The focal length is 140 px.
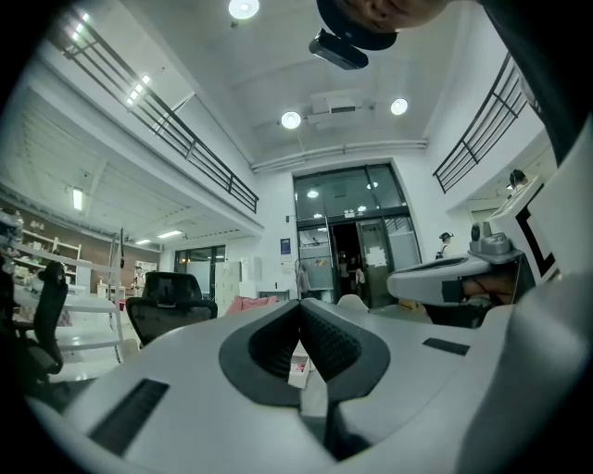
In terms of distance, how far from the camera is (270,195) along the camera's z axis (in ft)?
15.09

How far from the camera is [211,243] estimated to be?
4.73 metres

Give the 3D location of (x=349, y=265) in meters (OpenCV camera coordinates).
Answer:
(1.513, 0.907, 3.872)

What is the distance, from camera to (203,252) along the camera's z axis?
5.05 metres

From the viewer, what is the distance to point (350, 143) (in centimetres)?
402.1

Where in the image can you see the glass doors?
(352, 241)

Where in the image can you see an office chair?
(167, 305)

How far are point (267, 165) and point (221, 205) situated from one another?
2.71m

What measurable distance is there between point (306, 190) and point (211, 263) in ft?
14.69

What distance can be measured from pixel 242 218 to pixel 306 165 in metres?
2.92

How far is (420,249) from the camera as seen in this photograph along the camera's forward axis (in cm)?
333.4

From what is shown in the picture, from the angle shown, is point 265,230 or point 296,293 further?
point 265,230

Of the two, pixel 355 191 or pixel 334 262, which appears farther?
pixel 355 191

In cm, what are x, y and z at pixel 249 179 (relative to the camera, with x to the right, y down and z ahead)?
(-162.3, -187.0, 444.5)

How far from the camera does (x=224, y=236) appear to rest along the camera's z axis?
4.50 m

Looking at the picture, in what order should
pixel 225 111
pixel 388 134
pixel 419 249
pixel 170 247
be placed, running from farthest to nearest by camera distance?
pixel 170 247, pixel 388 134, pixel 419 249, pixel 225 111

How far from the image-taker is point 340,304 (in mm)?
1819

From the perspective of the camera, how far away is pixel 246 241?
4.33 m

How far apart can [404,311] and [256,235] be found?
14.697ft
